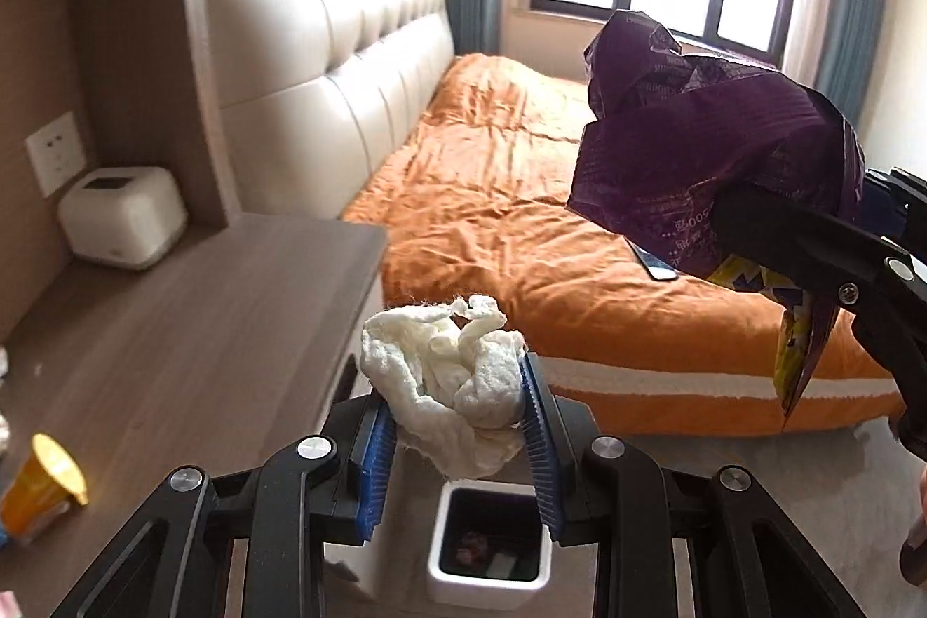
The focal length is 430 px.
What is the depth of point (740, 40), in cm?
195.0
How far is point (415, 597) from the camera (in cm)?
76.8
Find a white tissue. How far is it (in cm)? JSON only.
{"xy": [448, 383], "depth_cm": 10.2}
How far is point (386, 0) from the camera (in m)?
1.069
